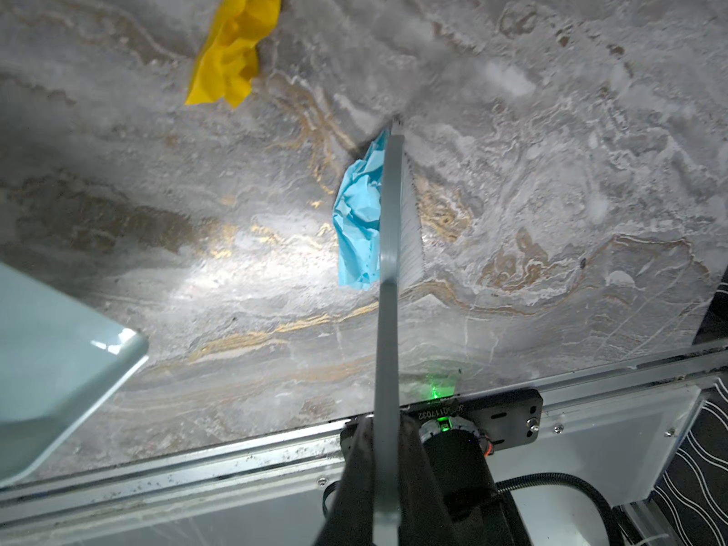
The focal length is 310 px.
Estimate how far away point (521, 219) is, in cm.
21.6
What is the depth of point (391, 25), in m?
0.16
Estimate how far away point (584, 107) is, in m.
0.19
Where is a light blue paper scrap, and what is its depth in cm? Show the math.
Location: (358, 217)
Endpoints: (352, 288), (362, 158)
Size in pixels = √((362 − 352)² + (288 − 158)²) = 130 px
Actual size ≈ 8.1 cm
Distance from the camera = focal length × actual size ÷ size in pixels = 310 × 8.1 ÷ 130 = 19.3 cm
